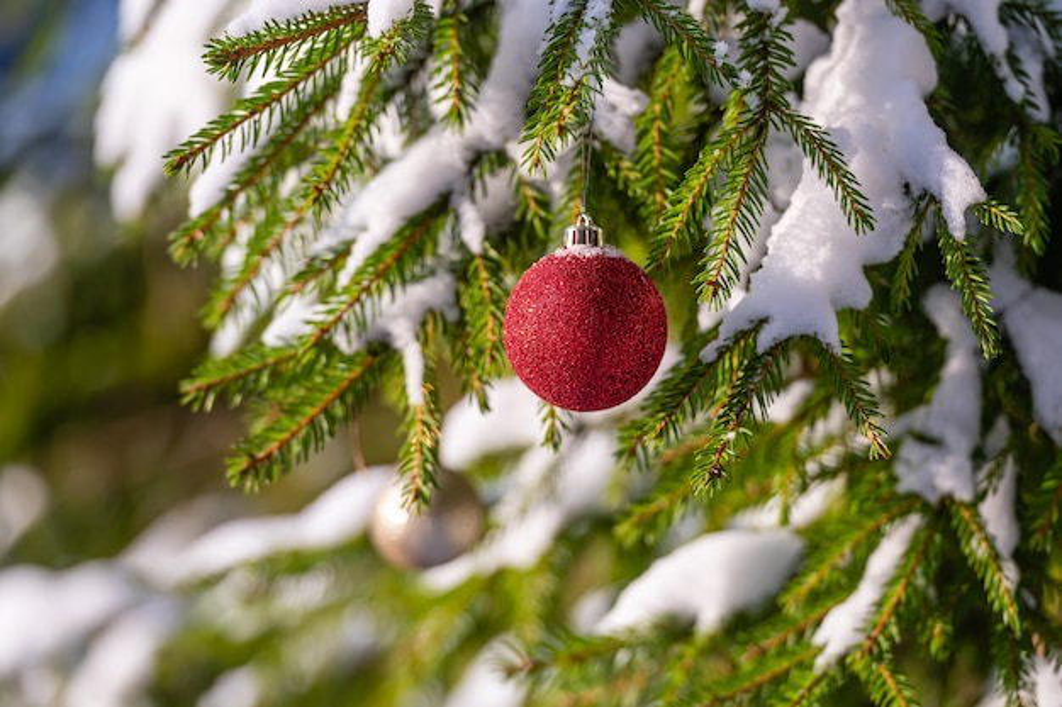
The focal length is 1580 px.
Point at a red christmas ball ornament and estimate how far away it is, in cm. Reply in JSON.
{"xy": [584, 324], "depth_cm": 54.9}
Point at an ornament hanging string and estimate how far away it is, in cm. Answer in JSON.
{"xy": [587, 160], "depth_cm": 59.8}
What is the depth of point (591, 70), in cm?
54.3
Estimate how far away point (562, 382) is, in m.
0.555
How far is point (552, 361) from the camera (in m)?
0.553
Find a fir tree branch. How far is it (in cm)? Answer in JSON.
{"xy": [324, 170], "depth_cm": 61.9}
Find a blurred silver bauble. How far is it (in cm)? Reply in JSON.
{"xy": [428, 524], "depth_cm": 79.3}
